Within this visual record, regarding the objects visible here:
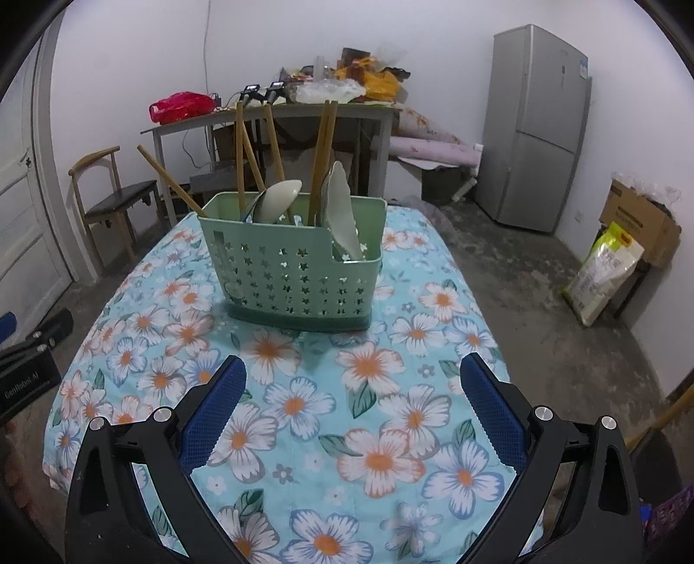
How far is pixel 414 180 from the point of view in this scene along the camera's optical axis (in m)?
1.703

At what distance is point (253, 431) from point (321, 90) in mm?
1072

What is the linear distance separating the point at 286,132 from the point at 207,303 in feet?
6.046

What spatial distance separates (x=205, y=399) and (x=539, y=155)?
2.085m

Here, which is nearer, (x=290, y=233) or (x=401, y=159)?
(x=290, y=233)

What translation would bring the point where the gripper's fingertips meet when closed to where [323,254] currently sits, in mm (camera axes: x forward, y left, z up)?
(105, 29, 63)

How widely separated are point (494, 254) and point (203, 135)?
2321 mm

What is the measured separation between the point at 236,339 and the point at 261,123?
2.122 metres

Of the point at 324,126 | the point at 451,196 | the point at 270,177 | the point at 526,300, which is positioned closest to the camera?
the point at 324,126

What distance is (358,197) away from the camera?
258 millimetres

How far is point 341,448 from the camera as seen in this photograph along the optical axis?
19.3 centimetres

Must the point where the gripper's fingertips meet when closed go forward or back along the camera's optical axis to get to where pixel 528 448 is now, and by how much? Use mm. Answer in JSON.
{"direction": "back", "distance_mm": 75}

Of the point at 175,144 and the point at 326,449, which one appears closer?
the point at 326,449

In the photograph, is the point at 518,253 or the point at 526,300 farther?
the point at 518,253

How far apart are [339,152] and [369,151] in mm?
328

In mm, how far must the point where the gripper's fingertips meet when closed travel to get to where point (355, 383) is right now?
130

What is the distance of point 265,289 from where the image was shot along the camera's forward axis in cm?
26.8

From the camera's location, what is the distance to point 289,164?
1.354 meters

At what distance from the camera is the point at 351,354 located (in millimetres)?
270

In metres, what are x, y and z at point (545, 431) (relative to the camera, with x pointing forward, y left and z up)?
(0.054, -0.055, -0.042)

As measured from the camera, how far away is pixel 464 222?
1730 millimetres

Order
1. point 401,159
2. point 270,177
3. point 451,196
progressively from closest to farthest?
point 270,177 → point 401,159 → point 451,196

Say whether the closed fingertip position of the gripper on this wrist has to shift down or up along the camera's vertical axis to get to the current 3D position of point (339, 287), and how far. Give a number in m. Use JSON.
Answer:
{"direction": "up", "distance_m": 0.034}

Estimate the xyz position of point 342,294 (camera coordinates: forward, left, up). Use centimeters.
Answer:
(27.1, 1.3, -1.0)

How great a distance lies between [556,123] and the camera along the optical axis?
118.6 centimetres

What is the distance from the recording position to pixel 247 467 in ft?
0.553

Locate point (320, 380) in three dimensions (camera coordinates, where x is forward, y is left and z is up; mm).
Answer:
(246, 33, -92)
